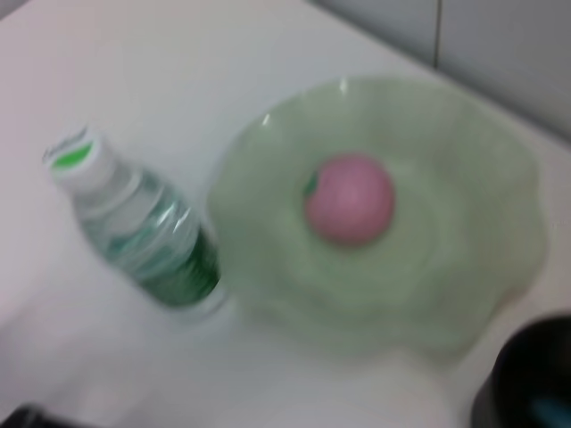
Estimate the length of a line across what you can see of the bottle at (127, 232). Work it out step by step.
Physical span ≈ 5.4 cm
Edge pixels: (103, 257), (173, 188)
Span in the image = sqrt((173 - 103)^2 + (257 - 188)^2) = 98 px
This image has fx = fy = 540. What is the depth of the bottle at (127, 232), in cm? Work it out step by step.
Depth = focal length * physical span / span in the image = 540 * 5.4 / 98 = 29.8 cm
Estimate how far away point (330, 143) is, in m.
0.421
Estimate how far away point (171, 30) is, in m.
0.554
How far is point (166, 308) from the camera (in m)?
0.371
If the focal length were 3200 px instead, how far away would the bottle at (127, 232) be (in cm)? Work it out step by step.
Depth = focal length * physical span / span in the image = 3200 * 5.4 / 98 = 176.3 cm
